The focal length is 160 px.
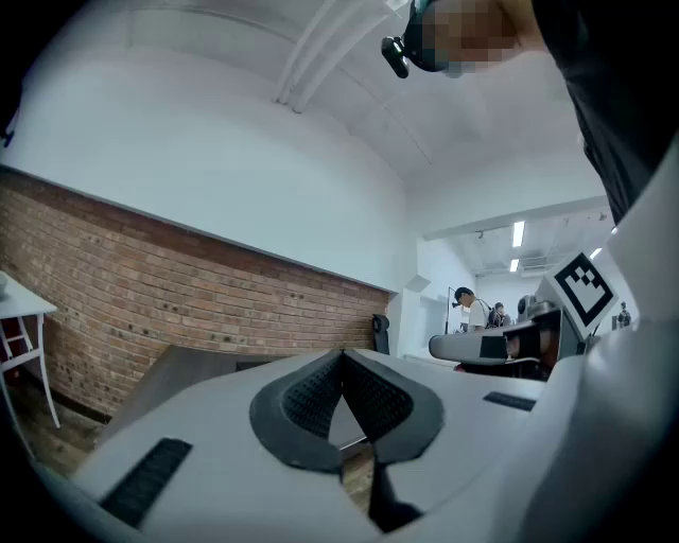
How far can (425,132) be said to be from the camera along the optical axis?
152.6cm

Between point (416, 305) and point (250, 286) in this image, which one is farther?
point (416, 305)

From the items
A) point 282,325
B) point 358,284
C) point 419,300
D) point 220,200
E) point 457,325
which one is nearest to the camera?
point 220,200

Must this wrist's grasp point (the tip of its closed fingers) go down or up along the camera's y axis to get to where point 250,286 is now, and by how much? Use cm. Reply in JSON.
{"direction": "down", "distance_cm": 5.4}

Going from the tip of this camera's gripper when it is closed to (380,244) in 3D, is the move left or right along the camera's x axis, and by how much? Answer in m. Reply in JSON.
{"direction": "right", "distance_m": 0.397}

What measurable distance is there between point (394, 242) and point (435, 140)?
1.576 meters

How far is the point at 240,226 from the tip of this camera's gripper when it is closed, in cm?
98.5

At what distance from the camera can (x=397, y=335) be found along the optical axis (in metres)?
1.585

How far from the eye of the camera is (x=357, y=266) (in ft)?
4.482

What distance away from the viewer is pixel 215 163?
2.406ft

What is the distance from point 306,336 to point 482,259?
526.9 centimetres

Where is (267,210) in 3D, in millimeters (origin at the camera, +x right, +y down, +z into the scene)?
(-469, -386, 941)

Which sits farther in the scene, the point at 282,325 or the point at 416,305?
the point at 416,305

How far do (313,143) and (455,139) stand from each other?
1.912 m

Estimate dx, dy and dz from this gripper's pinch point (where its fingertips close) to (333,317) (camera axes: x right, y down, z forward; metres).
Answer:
(-0.070, 0.351, 1.225)

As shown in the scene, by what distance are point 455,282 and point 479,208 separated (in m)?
2.391

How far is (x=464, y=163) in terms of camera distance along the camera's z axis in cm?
150.1

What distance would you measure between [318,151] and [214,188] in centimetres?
95.2

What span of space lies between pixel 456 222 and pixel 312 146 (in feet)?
5.326

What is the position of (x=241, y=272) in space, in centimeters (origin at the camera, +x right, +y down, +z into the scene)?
(-63.8, 1.0, 93.1)

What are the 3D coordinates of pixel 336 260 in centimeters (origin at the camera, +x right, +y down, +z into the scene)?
(-3.2, -7.9, 123.9)

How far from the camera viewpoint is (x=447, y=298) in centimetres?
268.6

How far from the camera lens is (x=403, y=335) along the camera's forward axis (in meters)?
1.619

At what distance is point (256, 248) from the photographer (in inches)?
35.29

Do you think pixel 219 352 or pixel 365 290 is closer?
pixel 219 352

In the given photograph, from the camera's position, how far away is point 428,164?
1882 mm

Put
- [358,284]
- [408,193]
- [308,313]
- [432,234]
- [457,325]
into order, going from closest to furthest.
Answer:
[308,313] < [358,284] < [432,234] < [408,193] < [457,325]
